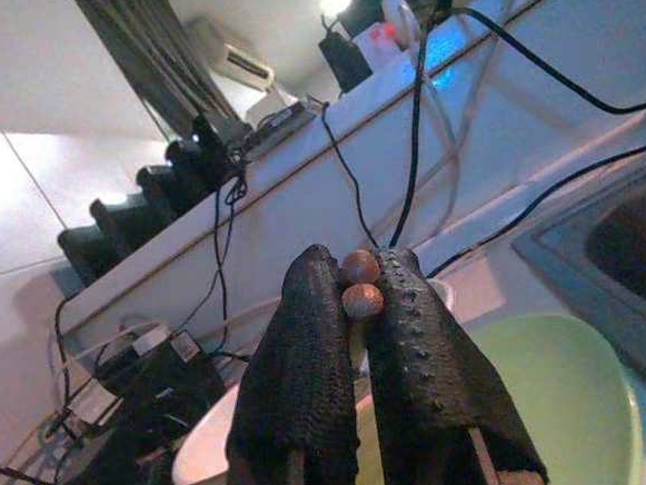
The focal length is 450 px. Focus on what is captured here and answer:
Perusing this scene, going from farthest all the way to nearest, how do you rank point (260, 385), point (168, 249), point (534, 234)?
point (168, 249) > point (534, 234) > point (260, 385)

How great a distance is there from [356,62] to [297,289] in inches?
21.43

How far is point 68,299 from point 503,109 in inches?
26.63

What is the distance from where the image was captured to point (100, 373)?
57.7 centimetres

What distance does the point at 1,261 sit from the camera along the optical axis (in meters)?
0.688

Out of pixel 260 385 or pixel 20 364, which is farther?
pixel 20 364

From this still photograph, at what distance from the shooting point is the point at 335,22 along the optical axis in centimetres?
58.5

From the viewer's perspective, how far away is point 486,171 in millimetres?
516

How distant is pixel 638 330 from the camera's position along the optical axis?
0.742 feet

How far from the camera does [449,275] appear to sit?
1.625 ft

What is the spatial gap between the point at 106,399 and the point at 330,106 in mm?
441

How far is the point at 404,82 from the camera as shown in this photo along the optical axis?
19.57 inches

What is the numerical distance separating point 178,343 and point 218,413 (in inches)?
12.71

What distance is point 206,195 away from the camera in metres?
0.666

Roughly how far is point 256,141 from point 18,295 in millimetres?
470

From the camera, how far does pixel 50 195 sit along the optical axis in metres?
0.840

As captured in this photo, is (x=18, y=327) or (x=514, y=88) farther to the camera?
(x=18, y=327)

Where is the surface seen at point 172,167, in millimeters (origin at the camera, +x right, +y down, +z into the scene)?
(-227, -113, 669)

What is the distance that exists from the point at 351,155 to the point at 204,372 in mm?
338

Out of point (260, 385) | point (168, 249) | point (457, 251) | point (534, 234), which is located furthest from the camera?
point (168, 249)

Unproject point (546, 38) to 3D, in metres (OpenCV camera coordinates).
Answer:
(0.233, -0.214, 0.466)

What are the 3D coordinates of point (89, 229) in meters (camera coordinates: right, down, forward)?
(-0.389, -0.021, 0.734)

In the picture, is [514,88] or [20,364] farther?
[20,364]
